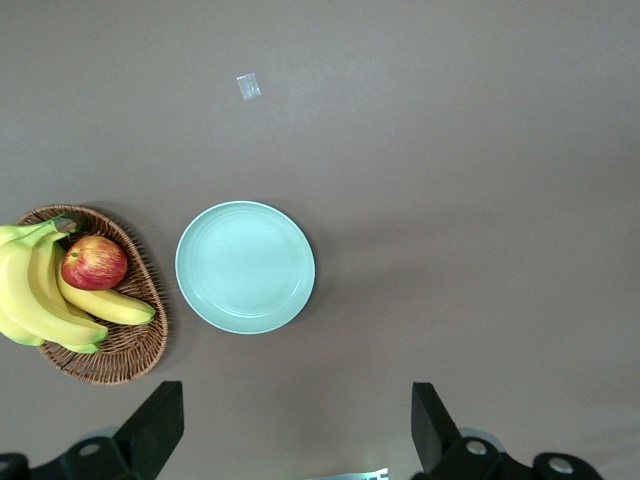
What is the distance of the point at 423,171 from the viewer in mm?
539

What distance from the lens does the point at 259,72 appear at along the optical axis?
1.670ft

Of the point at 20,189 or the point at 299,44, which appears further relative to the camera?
the point at 20,189

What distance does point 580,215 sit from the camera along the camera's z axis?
0.551m

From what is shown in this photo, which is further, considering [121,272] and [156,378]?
[156,378]

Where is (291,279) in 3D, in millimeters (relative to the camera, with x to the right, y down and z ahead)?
(-46, 51, 568)

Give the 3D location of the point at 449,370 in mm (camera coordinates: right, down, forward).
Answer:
(200, 200, 613)

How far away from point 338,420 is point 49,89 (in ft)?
2.122

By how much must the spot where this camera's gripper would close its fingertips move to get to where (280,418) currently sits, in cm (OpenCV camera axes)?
(-6.0, 22.5, 47.3)

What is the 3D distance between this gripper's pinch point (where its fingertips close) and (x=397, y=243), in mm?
422

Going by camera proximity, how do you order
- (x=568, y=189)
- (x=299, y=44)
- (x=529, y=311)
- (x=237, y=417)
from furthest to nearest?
(x=237, y=417) > (x=529, y=311) > (x=568, y=189) > (x=299, y=44)

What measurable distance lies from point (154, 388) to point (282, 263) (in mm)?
305

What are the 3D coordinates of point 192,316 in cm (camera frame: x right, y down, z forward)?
(-20.1, 11.1, 59.5)

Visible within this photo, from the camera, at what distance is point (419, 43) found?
1.636ft

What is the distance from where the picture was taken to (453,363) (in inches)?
24.00

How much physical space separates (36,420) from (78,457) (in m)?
0.726

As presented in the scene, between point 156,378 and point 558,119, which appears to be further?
point 156,378

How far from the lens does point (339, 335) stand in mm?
600

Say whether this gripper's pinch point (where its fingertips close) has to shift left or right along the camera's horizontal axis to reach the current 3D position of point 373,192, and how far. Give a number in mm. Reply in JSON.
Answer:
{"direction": "right", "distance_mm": 81}

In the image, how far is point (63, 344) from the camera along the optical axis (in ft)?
1.676

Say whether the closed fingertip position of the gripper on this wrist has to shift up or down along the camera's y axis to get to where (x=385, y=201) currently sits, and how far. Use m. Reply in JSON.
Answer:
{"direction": "up", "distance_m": 0.123}

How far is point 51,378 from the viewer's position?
0.624 meters

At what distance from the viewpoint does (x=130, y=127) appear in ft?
1.729

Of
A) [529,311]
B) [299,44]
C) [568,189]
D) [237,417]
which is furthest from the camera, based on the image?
[237,417]

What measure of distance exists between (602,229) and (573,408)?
298 mm

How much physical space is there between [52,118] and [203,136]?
0.208 m

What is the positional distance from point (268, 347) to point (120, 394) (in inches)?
10.30
